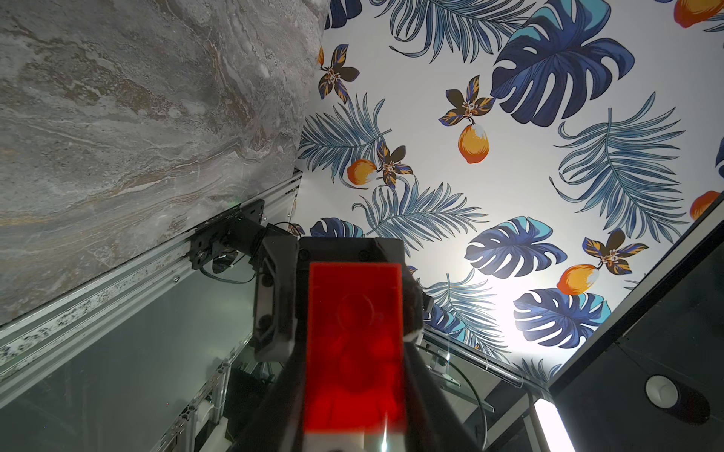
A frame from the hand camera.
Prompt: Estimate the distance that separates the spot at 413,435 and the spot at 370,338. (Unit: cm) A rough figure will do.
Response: 3

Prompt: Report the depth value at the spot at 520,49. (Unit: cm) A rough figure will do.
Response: 55

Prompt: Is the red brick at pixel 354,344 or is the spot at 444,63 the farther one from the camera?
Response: spot at 444,63

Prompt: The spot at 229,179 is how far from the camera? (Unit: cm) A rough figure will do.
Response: 46

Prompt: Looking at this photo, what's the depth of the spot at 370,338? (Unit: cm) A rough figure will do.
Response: 8

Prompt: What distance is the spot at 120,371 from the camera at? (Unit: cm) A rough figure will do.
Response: 39

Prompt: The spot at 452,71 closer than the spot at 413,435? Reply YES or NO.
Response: NO.

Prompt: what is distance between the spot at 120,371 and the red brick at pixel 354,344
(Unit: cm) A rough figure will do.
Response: 51

